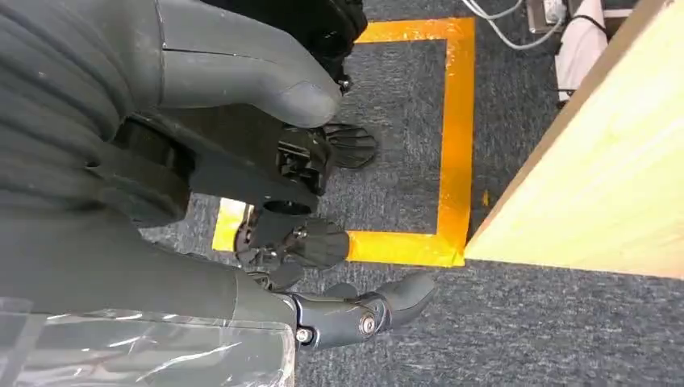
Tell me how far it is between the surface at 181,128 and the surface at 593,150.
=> The 3D distance between the surface at 181,128 and the surface at 593,150 comes to 25.3 cm.
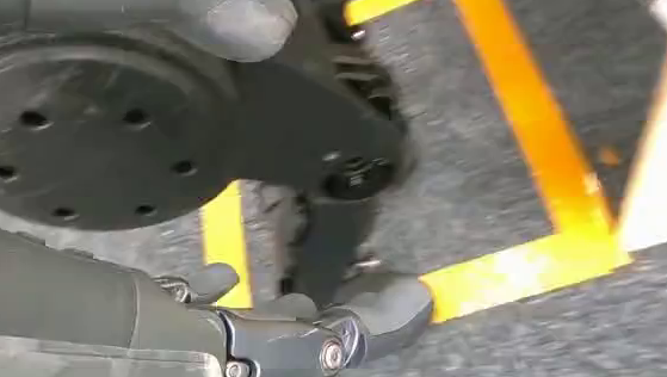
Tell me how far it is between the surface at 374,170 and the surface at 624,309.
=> The 3D distance between the surface at 374,170 and the surface at 624,309 comes to 40.9 cm.
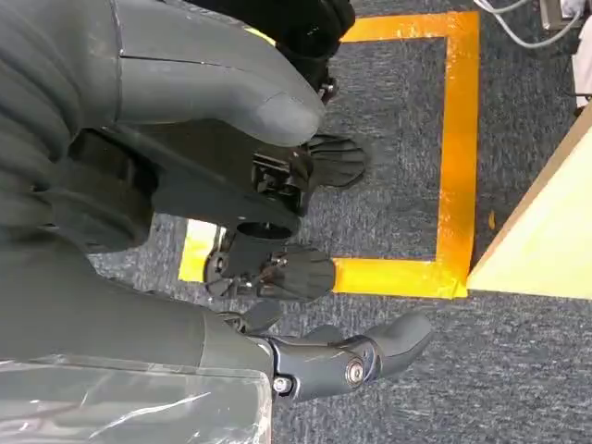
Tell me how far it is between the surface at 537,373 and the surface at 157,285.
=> The 3D distance between the surface at 537,373 and the surface at 157,285 comes to 66.4 cm.
